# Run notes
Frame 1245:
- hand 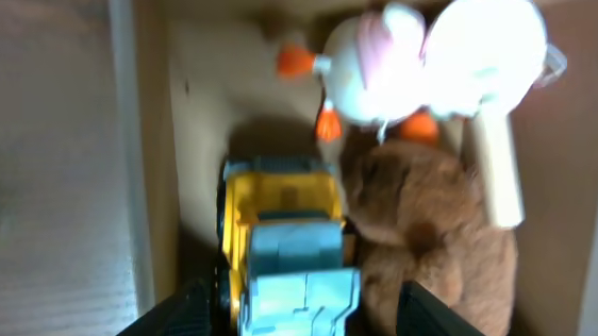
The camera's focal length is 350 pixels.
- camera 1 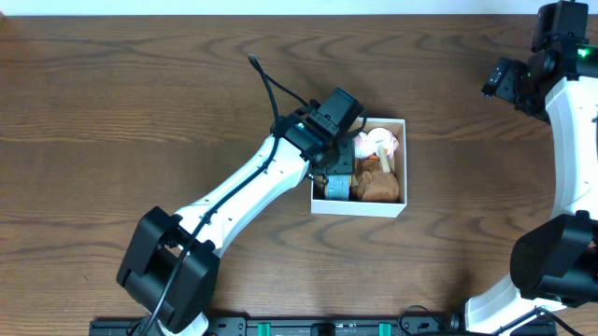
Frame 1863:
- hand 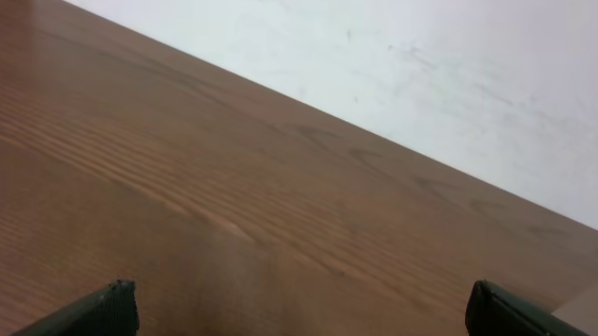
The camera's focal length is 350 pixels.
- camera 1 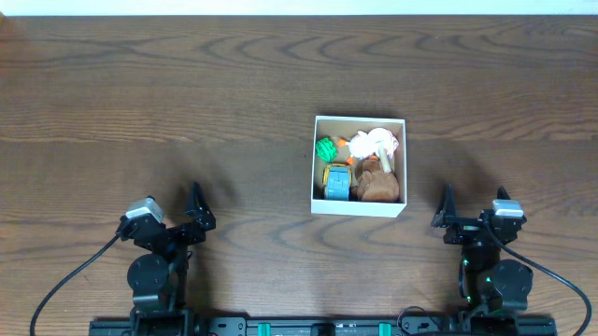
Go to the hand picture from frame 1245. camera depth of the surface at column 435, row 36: 14cm.
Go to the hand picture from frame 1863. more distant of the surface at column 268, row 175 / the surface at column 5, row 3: The surface at column 5, row 3.
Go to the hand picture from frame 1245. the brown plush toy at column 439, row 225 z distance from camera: 15cm.
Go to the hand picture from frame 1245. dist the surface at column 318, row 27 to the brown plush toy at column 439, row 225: 12cm.
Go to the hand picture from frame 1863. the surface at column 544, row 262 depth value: 48cm.
